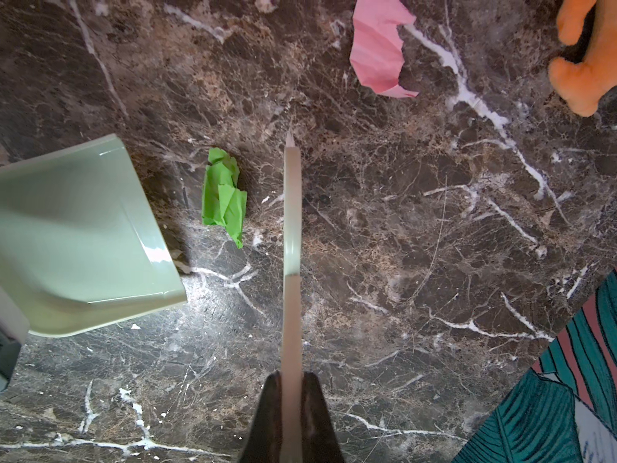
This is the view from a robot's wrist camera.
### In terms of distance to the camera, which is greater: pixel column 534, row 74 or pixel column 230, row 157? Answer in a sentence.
Given pixel column 534, row 74 and pixel column 230, row 157, the farther one from the lens is pixel column 534, row 74.

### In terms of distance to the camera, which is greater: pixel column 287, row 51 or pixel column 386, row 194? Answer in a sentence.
Given pixel column 287, row 51 and pixel column 386, row 194, the farther one from the lens is pixel column 386, row 194.

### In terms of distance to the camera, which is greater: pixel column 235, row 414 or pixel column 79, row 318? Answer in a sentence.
Given pixel column 235, row 414 and pixel column 79, row 318, the farther one from the lens is pixel column 235, row 414.

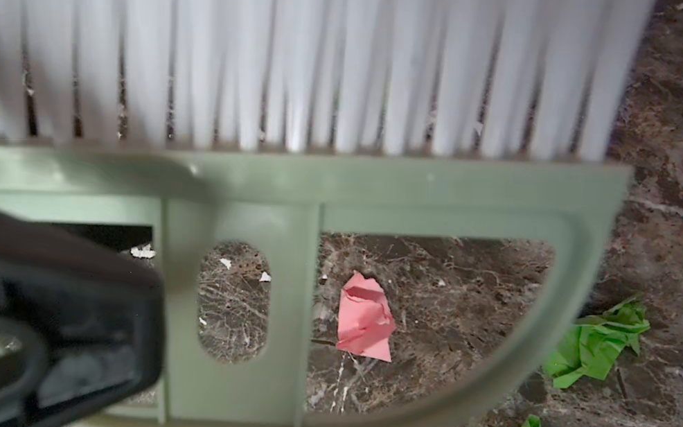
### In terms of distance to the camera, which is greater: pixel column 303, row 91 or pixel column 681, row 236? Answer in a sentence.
Given pixel column 303, row 91 and pixel column 681, row 236, the farther one from the lens is pixel column 681, row 236.

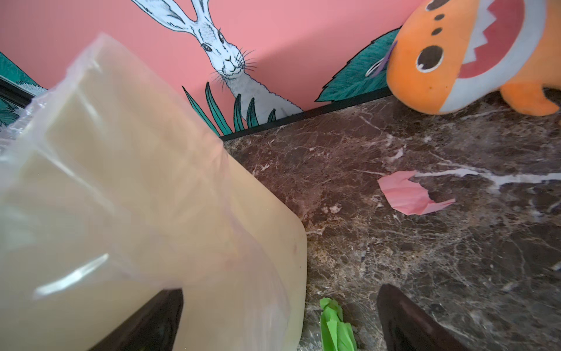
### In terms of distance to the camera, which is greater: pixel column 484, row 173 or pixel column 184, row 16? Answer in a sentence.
Given pixel column 484, row 173 and pixel column 184, row 16, the farther one from the lens is pixel column 184, row 16.

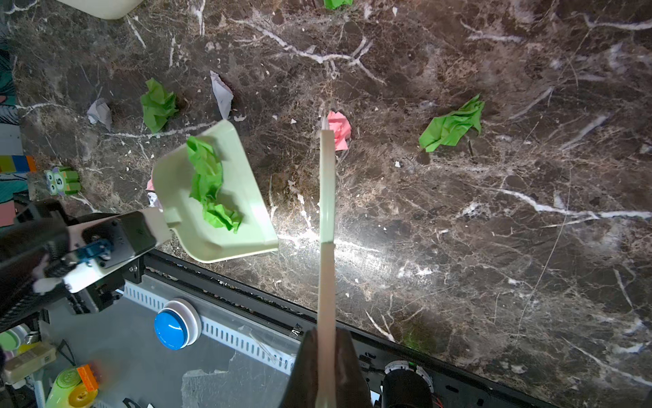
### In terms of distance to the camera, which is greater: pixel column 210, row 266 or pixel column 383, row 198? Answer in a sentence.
Given pixel column 210, row 266 and pixel column 383, row 198, the farther one from the lens is pixel column 210, row 266.

